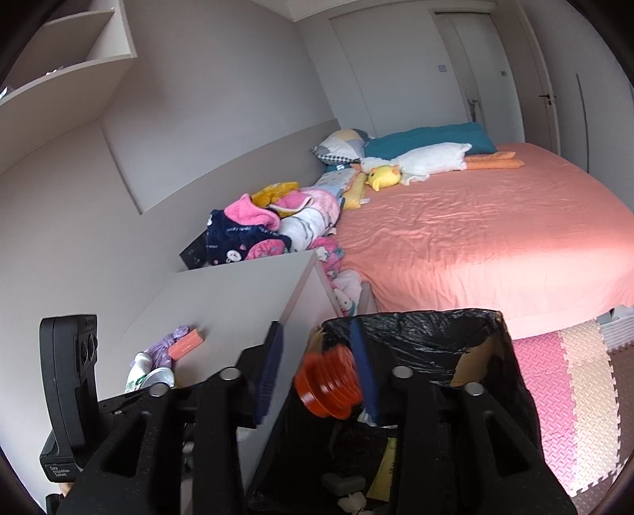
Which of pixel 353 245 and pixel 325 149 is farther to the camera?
pixel 325 149

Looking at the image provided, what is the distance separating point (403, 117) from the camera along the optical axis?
2.237 metres

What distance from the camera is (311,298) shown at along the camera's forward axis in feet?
1.403

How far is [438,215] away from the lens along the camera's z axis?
0.937 metres

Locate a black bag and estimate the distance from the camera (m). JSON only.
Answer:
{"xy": [436, 329], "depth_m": 0.346}

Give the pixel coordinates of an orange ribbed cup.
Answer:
(328, 384)

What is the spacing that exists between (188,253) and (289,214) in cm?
39.1

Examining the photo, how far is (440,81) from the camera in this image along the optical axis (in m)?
1.836

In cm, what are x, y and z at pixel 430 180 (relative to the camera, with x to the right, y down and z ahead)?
(65.4, -50.2, 124.5)

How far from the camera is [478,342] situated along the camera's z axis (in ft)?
1.045

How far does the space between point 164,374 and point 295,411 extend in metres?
0.204

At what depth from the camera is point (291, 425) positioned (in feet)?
1.004

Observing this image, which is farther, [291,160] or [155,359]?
[291,160]

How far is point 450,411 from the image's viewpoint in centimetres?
6.2

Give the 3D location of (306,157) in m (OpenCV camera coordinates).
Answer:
(-0.081, -0.776, 1.606)

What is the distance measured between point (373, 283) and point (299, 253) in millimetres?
423

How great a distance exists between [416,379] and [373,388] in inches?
0.61

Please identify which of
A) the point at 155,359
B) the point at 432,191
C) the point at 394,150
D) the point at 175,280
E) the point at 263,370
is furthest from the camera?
the point at 394,150

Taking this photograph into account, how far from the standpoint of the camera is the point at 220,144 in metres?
0.881
